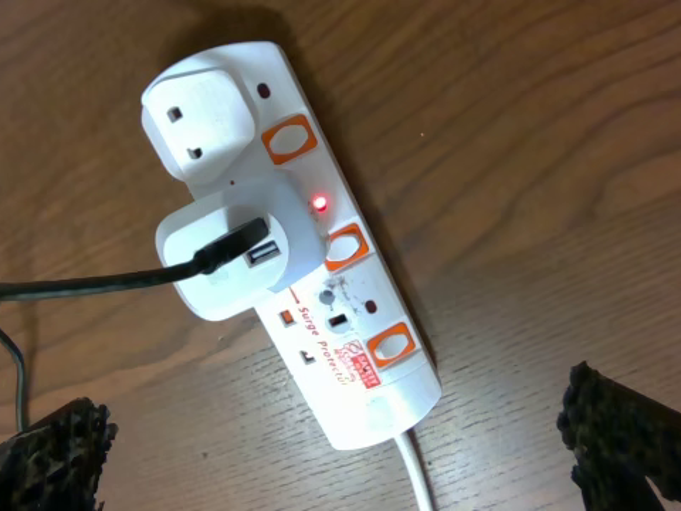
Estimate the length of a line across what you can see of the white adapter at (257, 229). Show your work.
True span ≈ 20.5 cm
Edge pixels: (177, 63), (362, 446)
Apparent span = √((362 − 177)² + (446 − 63)²) = 425 px
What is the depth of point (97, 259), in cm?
25.9
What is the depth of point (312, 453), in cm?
27.6
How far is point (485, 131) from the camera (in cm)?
21.4
